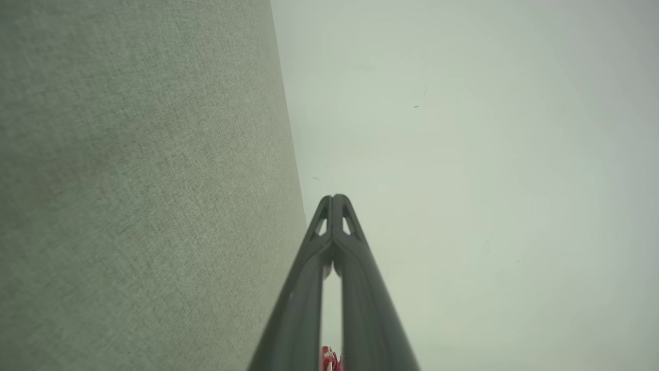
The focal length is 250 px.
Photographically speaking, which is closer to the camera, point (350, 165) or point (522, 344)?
point (350, 165)

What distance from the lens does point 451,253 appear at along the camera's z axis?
0.661 metres

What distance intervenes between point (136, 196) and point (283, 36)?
1.573 ft

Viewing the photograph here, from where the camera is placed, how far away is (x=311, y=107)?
1.850 feet

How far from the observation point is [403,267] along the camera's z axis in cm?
69.5

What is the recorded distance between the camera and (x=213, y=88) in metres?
0.216

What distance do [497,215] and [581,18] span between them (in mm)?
408

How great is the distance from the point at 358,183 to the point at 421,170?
0.157m

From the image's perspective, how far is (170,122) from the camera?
0.552 feet

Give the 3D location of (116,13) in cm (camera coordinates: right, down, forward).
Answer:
(-11.9, -10.1, 12.9)

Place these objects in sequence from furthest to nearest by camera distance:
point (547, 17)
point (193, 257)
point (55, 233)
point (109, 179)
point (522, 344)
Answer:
point (522, 344), point (547, 17), point (193, 257), point (109, 179), point (55, 233)

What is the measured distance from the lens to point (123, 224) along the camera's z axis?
135 mm

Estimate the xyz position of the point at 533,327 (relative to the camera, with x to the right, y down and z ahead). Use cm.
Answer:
(63.0, 41.0, 73.5)

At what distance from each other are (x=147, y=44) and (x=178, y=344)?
0.203 m

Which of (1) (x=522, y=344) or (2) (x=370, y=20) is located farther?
(1) (x=522, y=344)

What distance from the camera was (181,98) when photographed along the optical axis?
179mm

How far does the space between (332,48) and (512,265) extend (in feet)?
2.300

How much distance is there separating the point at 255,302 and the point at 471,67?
57.0 centimetres

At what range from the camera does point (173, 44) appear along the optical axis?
170mm

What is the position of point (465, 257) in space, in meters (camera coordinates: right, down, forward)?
(0.364, 0.168, 0.659)

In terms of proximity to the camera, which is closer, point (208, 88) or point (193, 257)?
point (193, 257)

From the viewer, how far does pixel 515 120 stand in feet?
1.633

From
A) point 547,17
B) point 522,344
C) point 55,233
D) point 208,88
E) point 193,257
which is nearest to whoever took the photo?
point 55,233
